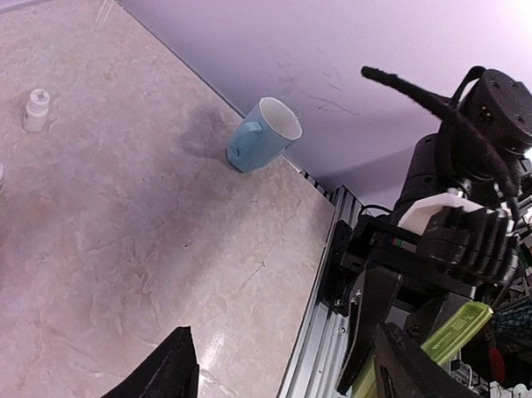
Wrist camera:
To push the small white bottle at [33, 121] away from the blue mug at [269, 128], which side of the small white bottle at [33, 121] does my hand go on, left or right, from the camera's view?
Right.
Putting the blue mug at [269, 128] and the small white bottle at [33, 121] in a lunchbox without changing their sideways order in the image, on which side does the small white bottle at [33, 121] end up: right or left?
Left.
